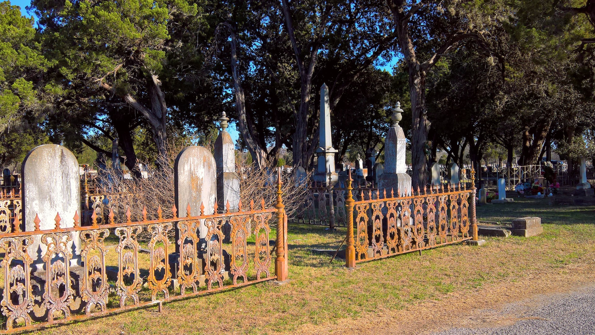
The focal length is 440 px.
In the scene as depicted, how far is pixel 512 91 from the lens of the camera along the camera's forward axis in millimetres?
17312

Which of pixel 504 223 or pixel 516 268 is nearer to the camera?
pixel 516 268

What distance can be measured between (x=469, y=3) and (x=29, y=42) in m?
17.0

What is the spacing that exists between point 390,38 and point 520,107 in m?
9.06

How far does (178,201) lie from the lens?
628 centimetres

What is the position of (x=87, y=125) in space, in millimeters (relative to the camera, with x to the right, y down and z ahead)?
(-12879, -2604, 27250)

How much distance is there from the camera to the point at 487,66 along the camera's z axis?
1792 centimetres

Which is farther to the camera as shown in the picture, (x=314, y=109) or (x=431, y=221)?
(x=314, y=109)

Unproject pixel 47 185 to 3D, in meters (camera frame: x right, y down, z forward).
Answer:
(-3.17, 0.22, 5.62)

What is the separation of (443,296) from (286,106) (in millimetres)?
19597

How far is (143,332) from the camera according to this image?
14.9 ft

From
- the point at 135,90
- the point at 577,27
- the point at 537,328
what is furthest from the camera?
the point at 135,90

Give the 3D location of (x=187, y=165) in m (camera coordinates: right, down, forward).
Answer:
(-1.60, -0.02, 6.43)

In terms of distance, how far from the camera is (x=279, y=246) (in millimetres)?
6246

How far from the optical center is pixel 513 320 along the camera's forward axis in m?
4.73

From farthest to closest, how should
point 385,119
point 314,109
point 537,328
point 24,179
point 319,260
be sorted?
point 385,119, point 314,109, point 319,260, point 24,179, point 537,328

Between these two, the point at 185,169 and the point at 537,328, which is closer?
the point at 537,328

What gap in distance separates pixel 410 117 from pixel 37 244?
28347 mm

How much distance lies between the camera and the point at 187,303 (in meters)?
5.48

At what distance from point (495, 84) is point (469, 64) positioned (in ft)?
18.3

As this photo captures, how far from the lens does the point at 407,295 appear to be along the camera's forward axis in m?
5.70

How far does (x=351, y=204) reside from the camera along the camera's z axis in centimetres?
697

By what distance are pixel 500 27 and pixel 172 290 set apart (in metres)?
14.5
